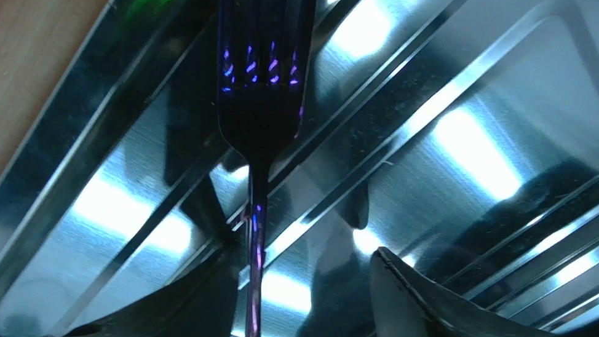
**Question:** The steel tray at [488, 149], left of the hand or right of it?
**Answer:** Right

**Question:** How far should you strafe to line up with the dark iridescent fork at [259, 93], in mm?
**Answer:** Left: 12 millimetres

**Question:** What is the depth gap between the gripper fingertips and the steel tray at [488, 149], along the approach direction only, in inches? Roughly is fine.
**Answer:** 1 inch

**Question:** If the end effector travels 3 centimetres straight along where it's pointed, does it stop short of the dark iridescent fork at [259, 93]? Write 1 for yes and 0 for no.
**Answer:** 0

